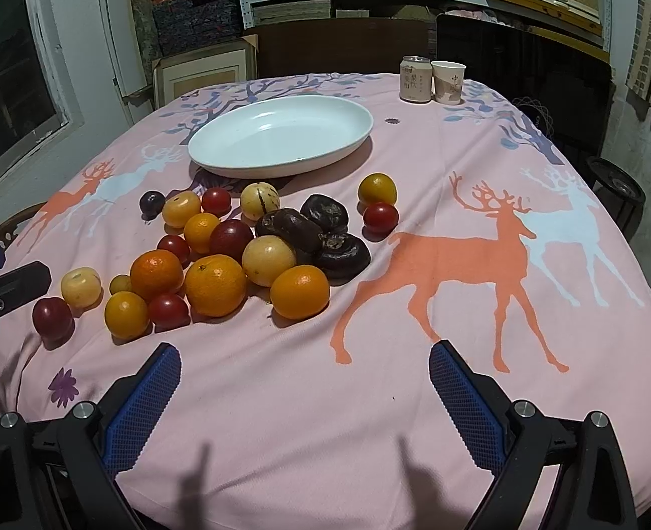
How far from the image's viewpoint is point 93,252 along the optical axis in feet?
0.903

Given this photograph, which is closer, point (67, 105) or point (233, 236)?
point (233, 236)

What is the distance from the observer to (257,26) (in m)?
1.161

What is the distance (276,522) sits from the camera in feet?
0.375

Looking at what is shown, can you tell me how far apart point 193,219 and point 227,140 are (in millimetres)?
225

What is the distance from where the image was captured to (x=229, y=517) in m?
0.115

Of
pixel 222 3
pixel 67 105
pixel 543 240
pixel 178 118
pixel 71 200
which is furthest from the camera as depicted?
pixel 222 3

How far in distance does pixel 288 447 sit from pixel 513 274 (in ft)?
0.710

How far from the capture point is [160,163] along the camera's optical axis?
0.412 m

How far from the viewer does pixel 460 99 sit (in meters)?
0.527

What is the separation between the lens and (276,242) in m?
0.222

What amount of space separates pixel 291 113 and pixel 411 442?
0.486 metres

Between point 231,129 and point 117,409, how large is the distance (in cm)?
46.8

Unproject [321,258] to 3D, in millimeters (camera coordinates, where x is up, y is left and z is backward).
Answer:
(5, 3, -231)

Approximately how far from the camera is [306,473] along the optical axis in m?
0.136

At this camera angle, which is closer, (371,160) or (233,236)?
(233,236)

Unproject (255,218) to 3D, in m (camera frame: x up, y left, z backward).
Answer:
(0.045, 0.067, -0.288)

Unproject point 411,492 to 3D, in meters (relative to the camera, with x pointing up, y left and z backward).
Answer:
(-0.117, -0.046, -0.124)

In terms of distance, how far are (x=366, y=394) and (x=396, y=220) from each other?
0.496ft

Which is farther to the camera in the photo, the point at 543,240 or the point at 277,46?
the point at 277,46

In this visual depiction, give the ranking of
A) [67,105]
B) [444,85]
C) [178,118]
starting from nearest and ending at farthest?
[444,85] → [178,118] → [67,105]

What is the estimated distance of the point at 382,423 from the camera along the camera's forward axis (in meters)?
0.156

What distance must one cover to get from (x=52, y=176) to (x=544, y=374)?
1645mm
